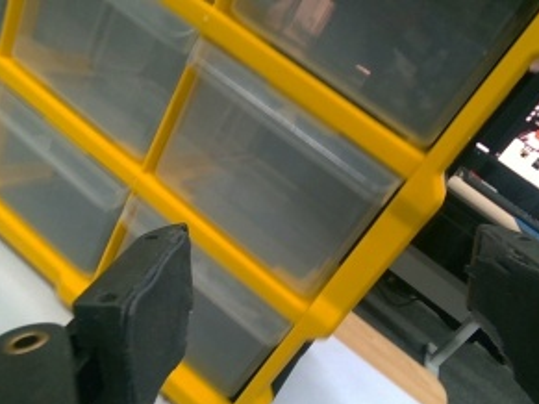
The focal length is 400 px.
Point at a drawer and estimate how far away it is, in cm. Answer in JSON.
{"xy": [275, 178], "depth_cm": 19.9}
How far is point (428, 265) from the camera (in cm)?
157.1
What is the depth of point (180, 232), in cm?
9.0
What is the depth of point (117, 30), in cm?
21.2
